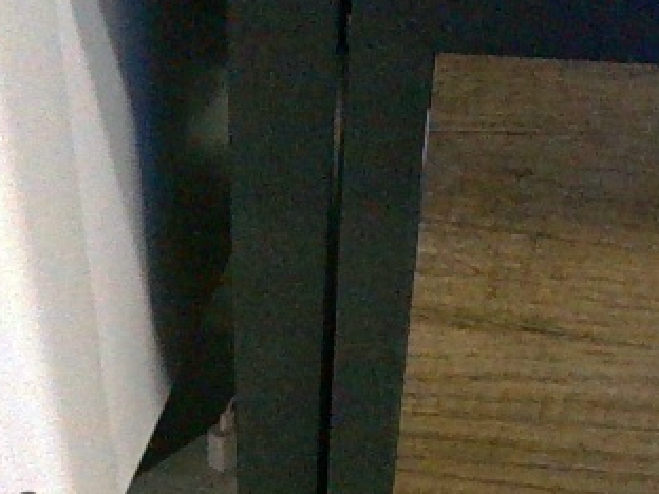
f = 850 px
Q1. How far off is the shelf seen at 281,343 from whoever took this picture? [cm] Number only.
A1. 35

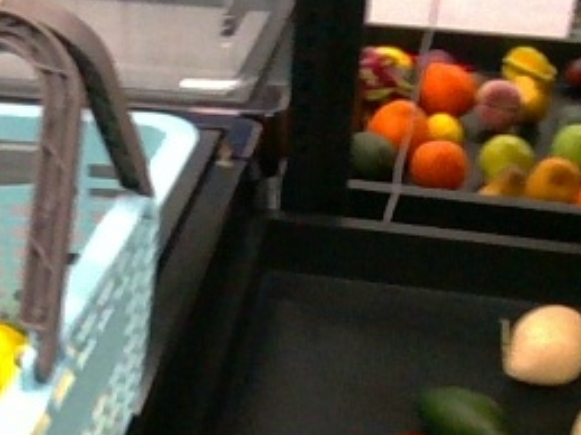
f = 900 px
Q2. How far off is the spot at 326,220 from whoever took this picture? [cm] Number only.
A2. 103

